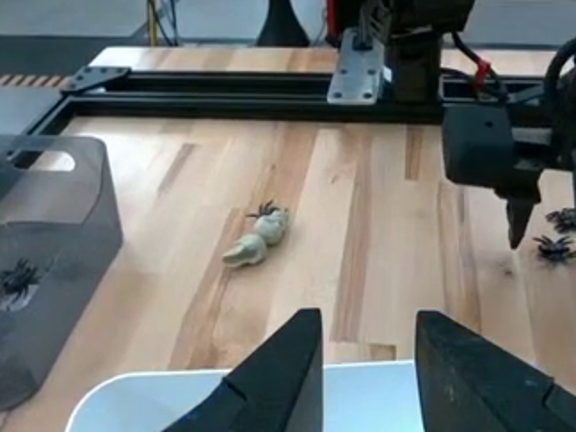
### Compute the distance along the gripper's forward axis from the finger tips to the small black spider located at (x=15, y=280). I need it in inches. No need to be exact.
12 inches

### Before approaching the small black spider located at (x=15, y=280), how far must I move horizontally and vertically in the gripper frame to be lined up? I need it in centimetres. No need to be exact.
24 centimetres to the left, 12 centimetres down

